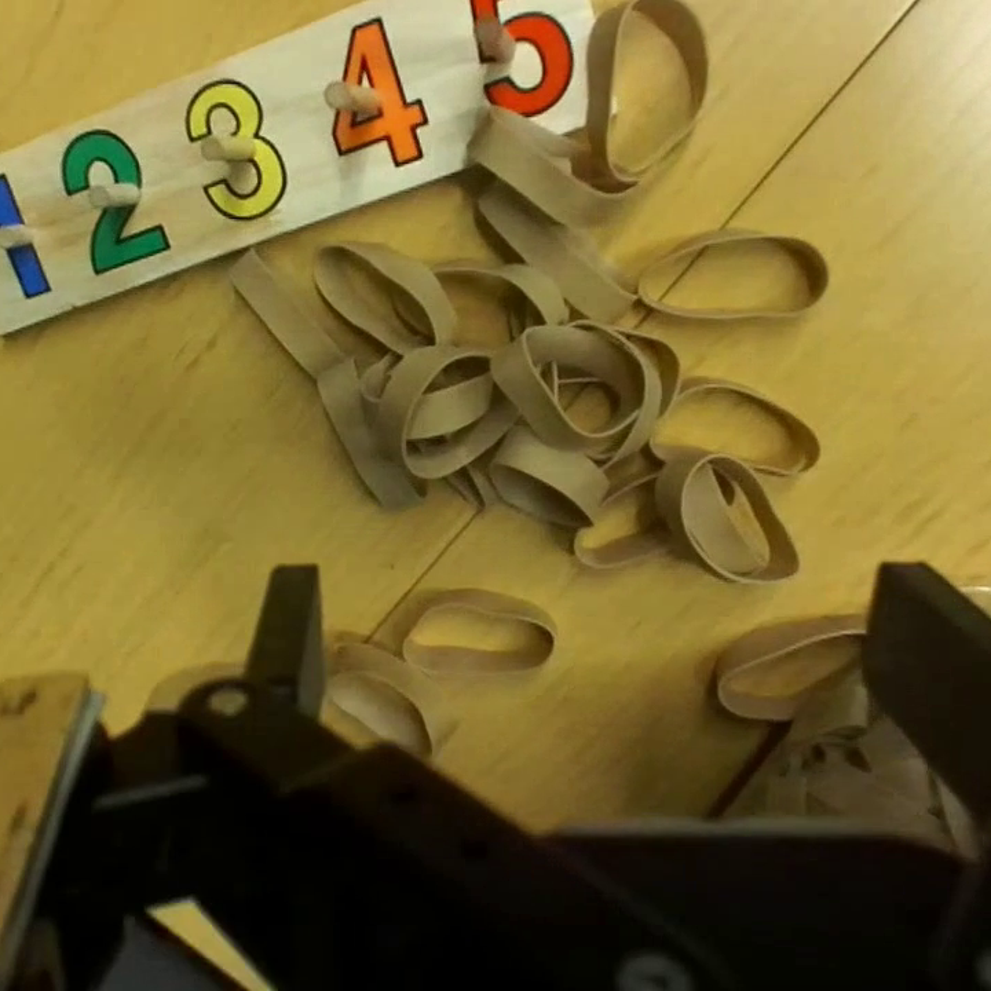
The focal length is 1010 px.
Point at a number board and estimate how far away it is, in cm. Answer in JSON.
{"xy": [167, 193], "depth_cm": 31.5}
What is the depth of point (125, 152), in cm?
31.5
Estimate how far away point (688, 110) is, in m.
0.290
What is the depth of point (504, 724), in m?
0.357
